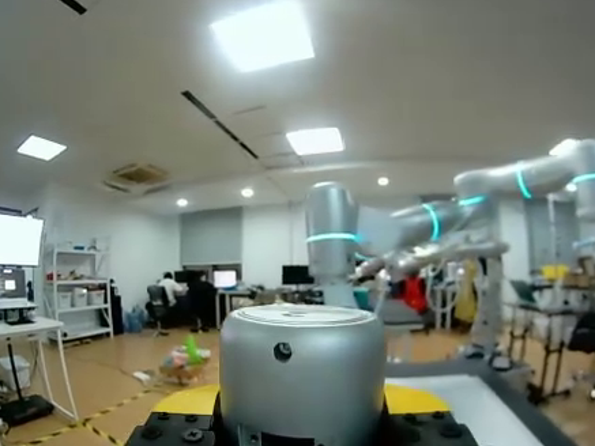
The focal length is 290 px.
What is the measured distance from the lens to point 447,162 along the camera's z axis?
379.0 centimetres

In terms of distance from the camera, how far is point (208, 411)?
0.07 meters

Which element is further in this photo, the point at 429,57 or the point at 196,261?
the point at 196,261

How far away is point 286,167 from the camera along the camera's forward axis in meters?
4.21

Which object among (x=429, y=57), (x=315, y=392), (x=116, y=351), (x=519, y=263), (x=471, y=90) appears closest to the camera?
(x=315, y=392)

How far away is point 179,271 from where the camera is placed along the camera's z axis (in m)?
5.38

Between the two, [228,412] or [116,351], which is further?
[116,351]

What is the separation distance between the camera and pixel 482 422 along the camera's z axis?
1.100 ft

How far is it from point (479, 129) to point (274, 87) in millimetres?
2365

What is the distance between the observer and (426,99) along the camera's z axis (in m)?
2.45

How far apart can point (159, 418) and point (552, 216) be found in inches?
211.95

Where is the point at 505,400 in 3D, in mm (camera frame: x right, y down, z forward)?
(428, 345, 388)

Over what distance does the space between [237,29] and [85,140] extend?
2.37 meters

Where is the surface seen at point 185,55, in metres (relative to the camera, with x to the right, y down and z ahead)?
(-0.844, -1.314, 1.821)

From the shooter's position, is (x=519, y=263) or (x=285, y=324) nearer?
(x=285, y=324)

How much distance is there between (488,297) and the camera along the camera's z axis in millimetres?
1866

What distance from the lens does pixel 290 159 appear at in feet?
13.08

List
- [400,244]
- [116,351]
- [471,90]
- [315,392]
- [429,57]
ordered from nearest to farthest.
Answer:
[315,392]
[400,244]
[429,57]
[471,90]
[116,351]

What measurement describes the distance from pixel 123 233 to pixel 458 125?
5507mm

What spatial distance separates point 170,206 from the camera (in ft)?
17.16

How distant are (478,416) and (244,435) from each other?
534mm

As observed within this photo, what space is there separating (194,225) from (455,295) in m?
5.08

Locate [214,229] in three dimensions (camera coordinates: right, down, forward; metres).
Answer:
(-1.596, 0.094, 5.412)
